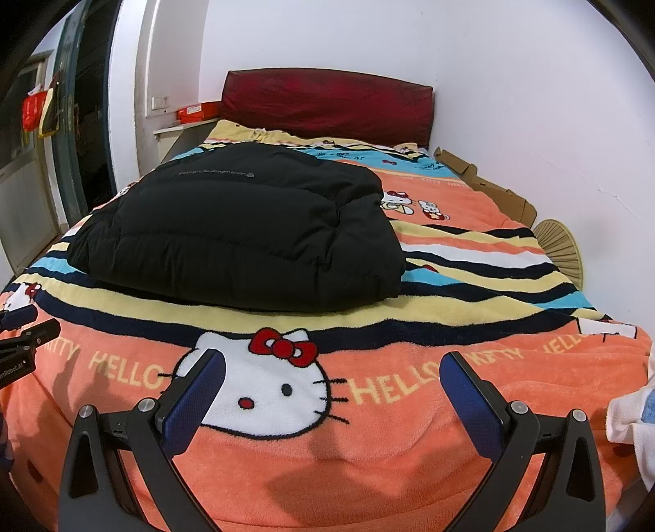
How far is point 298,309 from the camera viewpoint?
0.940 feet

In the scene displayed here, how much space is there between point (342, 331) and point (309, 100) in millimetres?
1618

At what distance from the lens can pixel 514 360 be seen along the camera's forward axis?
0.239m

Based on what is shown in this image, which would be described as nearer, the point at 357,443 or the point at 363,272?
the point at 357,443

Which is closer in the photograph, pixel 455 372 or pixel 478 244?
pixel 455 372

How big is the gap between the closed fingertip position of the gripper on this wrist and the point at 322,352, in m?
0.117

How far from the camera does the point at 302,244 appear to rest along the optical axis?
0.268 metres

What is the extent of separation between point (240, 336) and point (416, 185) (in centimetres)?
90.3

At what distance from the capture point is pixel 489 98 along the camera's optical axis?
0.764 meters

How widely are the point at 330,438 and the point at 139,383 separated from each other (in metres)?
0.181

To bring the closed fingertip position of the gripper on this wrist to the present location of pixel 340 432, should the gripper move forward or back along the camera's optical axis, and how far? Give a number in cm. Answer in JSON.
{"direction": "forward", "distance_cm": 3.7}

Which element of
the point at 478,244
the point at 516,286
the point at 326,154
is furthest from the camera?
the point at 326,154

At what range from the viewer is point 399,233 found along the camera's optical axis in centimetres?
54.6

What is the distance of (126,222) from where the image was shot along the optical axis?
9.55 inches

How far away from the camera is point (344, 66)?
1.288 m

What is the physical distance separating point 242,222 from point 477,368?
0.304m

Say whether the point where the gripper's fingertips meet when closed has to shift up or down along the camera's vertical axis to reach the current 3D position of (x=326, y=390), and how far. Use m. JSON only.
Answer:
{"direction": "down", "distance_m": 0.058}

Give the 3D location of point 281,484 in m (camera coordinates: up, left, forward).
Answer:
(-0.143, 0.036, 0.129)

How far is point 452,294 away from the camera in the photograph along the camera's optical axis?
0.337 meters

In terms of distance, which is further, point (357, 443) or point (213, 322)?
point (213, 322)

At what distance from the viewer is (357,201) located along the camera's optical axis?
33.7 cm

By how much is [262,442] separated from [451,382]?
5.59 inches

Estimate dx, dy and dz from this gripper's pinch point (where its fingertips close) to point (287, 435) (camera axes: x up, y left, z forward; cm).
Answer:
(-8.1, 3.5, 3.2)

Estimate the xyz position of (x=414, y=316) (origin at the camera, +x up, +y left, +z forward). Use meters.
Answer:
(-0.046, -0.101, 0.300)

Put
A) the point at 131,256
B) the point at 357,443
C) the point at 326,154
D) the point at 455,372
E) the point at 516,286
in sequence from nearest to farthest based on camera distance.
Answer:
1. the point at 455,372
2. the point at 357,443
3. the point at 131,256
4. the point at 516,286
5. the point at 326,154

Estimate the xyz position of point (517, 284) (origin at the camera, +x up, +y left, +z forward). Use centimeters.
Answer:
(-1.2, -38.1, 41.9)

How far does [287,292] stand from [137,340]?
0.603 ft
